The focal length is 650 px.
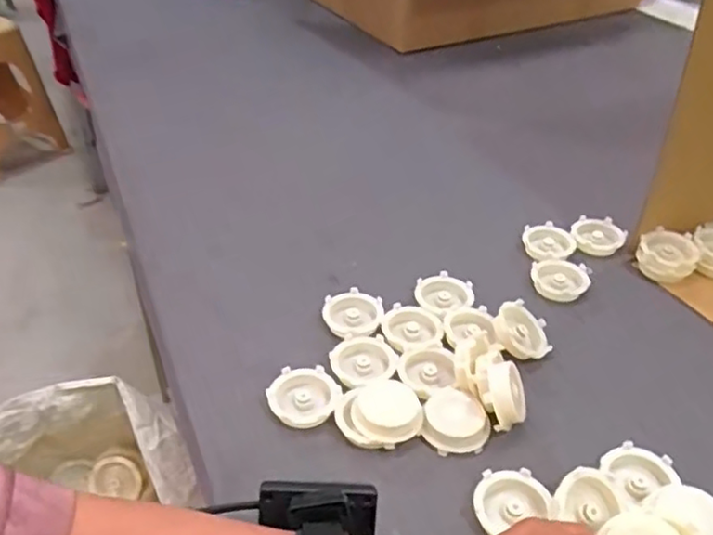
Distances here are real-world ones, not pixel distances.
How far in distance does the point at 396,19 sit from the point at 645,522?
109.0cm

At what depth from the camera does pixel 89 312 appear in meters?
1.774

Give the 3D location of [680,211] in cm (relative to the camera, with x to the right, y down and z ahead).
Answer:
(35.6, -6.2, 71.2)

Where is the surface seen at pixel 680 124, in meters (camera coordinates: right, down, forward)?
(0.316, -0.139, 0.630)

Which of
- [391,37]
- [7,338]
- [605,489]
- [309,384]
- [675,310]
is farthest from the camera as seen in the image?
[7,338]

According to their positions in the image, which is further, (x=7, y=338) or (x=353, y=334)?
(x=7, y=338)

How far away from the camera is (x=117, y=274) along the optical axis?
1851mm

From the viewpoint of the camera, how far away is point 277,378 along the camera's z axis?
56.0 centimetres

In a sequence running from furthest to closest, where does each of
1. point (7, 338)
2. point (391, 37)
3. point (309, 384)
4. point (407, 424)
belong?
point (7, 338) > point (391, 37) > point (309, 384) > point (407, 424)

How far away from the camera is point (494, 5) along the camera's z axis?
1.217m

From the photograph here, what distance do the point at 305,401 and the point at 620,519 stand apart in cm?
25.5

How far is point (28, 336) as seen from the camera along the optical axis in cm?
174.9

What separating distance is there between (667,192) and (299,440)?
45.6 cm

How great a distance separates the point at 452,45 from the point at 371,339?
2.838ft

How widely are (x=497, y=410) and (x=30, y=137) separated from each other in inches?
85.93

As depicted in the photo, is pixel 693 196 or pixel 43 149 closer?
pixel 693 196

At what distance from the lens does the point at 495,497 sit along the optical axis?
1.572ft

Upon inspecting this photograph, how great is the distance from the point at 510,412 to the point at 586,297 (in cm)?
21.1

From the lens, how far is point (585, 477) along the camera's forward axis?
0.464 meters

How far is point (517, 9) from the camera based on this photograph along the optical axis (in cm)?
125.7

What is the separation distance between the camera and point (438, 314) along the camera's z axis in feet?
2.031

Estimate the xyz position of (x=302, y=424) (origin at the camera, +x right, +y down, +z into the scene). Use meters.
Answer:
(-0.044, 0.128, 0.530)

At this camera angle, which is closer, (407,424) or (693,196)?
(407,424)
